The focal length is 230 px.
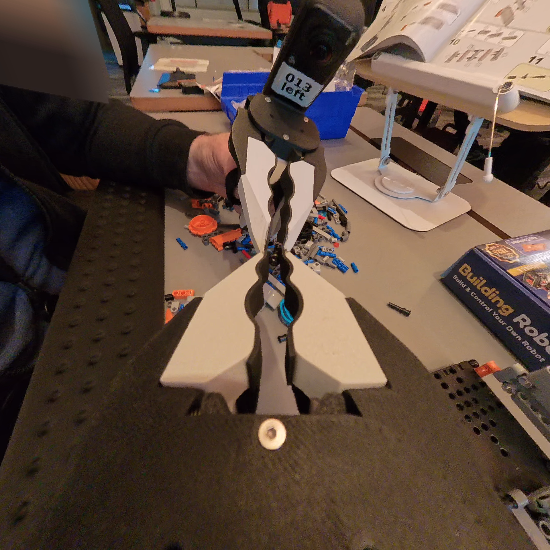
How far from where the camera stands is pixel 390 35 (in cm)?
31.1

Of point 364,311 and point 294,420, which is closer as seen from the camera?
point 294,420

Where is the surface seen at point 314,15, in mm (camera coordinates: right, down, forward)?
(25, -168, 150)

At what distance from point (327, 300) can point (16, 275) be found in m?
0.305

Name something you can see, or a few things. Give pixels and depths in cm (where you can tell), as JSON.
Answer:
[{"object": "blue bin", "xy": [330, 110], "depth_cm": 53.8}, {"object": "booklet stand", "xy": [398, 190], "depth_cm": 42.4}, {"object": "small black pin", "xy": [273, 259]}, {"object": "kit box", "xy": [506, 285], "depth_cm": 22.9}, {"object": "grey table", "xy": [387, 267], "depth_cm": 31.1}]

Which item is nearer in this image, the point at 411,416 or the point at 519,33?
the point at 411,416

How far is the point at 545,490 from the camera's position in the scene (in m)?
0.144

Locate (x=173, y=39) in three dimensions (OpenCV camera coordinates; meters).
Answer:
(-0.624, -1.449, 1.417)

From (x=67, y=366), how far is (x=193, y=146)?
0.855 ft

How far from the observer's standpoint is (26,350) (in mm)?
219

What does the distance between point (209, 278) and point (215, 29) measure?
6.216ft

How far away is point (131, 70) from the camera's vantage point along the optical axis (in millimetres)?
1634

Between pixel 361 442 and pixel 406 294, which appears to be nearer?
pixel 361 442

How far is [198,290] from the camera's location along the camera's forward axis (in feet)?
0.889

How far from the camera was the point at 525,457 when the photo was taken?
16.2cm

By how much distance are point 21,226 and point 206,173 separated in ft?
0.647

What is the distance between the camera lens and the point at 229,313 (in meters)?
0.086

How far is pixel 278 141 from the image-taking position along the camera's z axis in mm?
206
